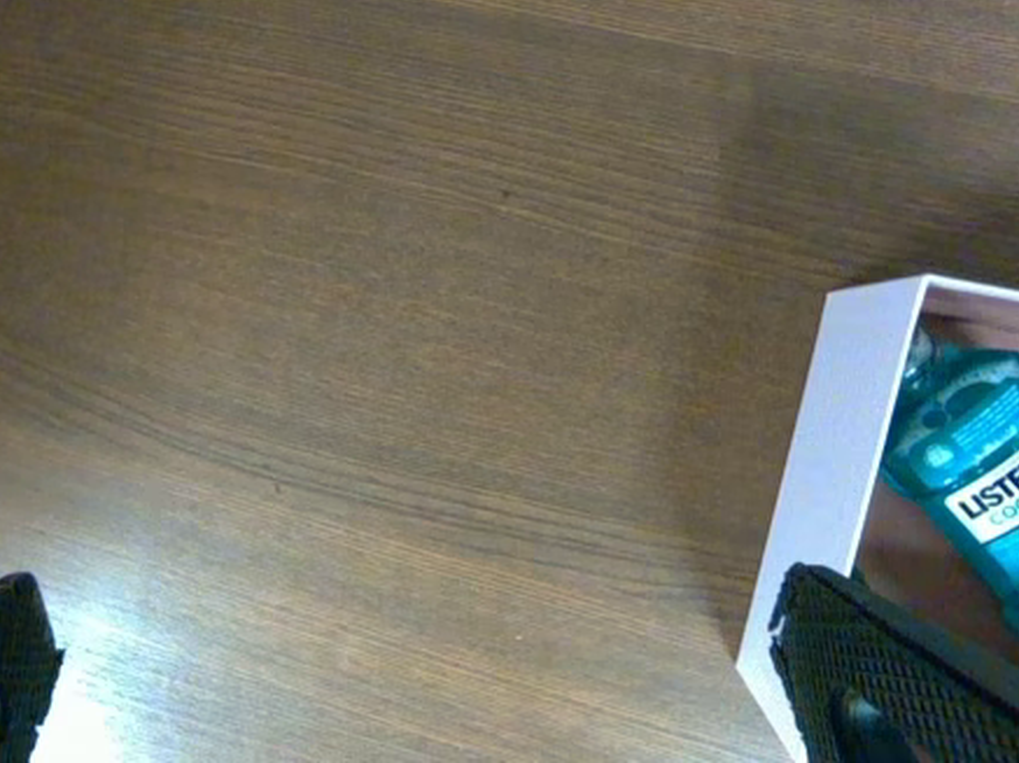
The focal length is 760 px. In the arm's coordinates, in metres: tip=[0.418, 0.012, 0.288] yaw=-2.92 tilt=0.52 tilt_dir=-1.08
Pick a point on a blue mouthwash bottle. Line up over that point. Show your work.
Blue mouthwash bottle: pixel (994, 463)
Spot straight below the gripper: (510, 434)
Error right in the picture ≈ 0.207 m
Error up in the picture ≈ -0.006 m
Picture right, in the arm's axes = (cos(yaw), sin(yaw)) = (cos(-2.92), sin(-2.92)) = (-0.976, -0.220)
Picture up, in the arm's axes = (-sin(yaw), cos(yaw)) = (0.220, -0.976)
Move = error right × picture right + error up × picture up = 0.207 × (-0.976, -0.220) + (-0.006) × (0.220, -0.976) = (-0.203, -0.040) m
Target = tip + move = (0.418, 0.012) + (-0.203, -0.040) = (0.215, -0.028) m
Distance to move = √((-0.203)² + (-0.040)²) = 0.207 m
Lined up to begin with (within 0.02 m)? 0.207 ≥ 0.02, so no
